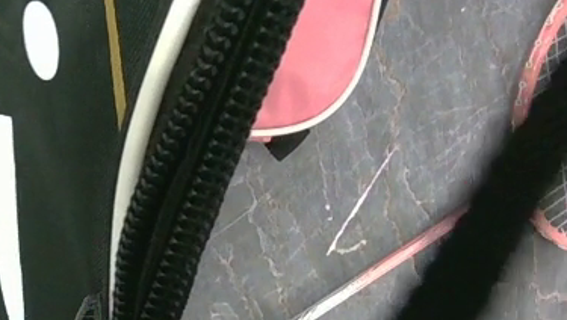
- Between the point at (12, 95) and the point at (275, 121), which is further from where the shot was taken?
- The point at (275, 121), by depth.
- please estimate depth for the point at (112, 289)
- That's 87 mm.
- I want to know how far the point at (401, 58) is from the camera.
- 362 mm or so.
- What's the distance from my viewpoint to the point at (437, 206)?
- Somewhere near 401 mm.
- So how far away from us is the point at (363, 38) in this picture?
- Close to 300 mm.
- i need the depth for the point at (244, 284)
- It's 345 mm away.
